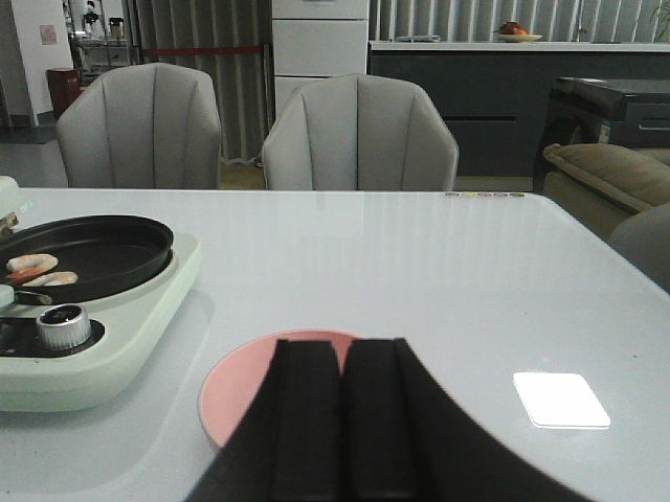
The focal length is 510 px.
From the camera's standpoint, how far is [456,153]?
4.107 feet

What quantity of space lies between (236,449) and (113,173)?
1718 mm

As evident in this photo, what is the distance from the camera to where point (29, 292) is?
41.5 centimetres

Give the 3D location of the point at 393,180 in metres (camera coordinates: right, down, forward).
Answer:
(0.160, -0.152, 1.343)

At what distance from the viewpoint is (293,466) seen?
0.242ft

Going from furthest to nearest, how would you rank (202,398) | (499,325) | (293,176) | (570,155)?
(570,155) → (293,176) → (499,325) → (202,398)

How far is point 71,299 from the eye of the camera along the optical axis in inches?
16.60

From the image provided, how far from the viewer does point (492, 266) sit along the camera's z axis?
645 mm

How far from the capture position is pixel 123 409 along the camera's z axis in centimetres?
39.6

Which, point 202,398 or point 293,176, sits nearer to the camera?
point 202,398

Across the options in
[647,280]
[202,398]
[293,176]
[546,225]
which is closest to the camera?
[202,398]

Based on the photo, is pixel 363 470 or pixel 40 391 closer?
pixel 363 470

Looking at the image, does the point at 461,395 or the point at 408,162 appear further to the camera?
the point at 408,162

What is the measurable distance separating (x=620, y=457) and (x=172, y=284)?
0.372 metres

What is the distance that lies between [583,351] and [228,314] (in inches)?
13.41

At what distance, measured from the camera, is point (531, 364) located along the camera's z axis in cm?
45.5

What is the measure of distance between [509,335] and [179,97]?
1.350 m

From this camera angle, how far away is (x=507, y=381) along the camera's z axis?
0.433 meters

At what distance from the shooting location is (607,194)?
138.1 cm

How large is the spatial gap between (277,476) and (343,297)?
49.4 centimetres

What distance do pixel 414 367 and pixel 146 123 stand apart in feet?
5.490

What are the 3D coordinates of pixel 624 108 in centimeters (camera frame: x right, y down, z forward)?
(93.2, -41.6, 165.6)

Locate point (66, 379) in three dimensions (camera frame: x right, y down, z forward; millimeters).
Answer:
(-176, 93, 345)
